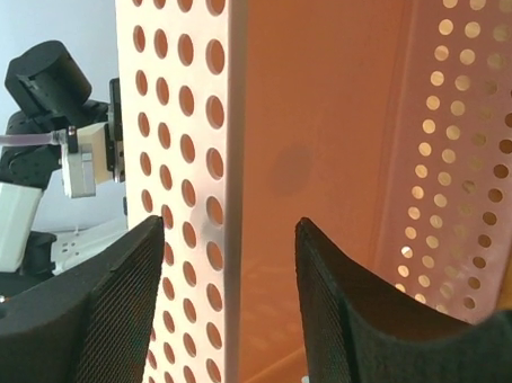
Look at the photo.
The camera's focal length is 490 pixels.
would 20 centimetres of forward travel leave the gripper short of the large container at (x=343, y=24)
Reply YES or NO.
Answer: NO
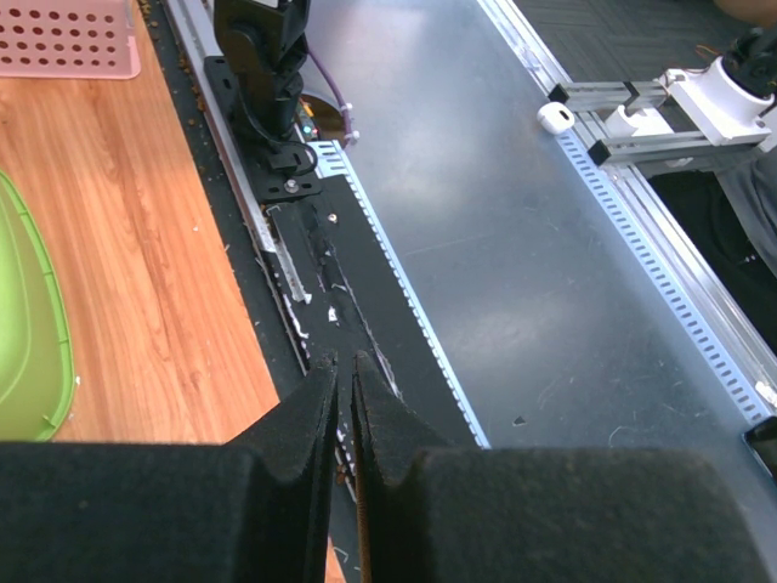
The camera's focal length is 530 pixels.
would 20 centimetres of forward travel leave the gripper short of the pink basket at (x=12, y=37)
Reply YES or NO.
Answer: YES
